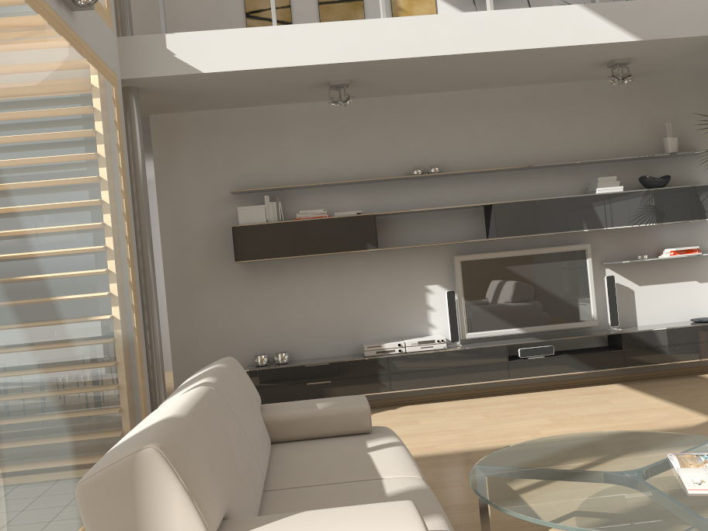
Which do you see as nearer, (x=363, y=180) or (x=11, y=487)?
(x=11, y=487)

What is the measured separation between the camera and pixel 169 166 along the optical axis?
595 cm

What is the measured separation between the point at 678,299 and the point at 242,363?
395 cm

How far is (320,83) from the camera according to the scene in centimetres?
545

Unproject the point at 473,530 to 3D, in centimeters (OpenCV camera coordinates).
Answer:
(54, 119, 310)

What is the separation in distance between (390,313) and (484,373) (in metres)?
0.96

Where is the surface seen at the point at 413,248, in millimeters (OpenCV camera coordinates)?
(525, -154, 6089)

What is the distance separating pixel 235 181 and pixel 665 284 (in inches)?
156

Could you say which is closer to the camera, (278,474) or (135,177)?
(278,474)

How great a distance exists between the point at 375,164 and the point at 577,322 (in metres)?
2.27

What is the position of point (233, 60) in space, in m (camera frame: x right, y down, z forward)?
(-0.86, -1.46, 4.90)

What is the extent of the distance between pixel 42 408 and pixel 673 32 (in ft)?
16.1

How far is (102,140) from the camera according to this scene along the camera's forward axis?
13.9ft

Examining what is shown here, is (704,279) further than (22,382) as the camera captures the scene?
Yes

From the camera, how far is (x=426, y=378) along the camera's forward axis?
228 inches

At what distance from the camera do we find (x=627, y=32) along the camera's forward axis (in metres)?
5.10

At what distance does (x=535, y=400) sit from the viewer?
18.6 feet

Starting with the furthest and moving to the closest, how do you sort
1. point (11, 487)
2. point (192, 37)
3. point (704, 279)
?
point (704, 279)
point (192, 37)
point (11, 487)

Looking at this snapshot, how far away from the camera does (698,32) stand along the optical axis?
5.14 m

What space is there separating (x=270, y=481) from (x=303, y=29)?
339 cm

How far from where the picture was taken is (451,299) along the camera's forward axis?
597 cm

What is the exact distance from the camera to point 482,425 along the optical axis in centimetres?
501

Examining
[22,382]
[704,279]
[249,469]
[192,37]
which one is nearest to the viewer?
[249,469]
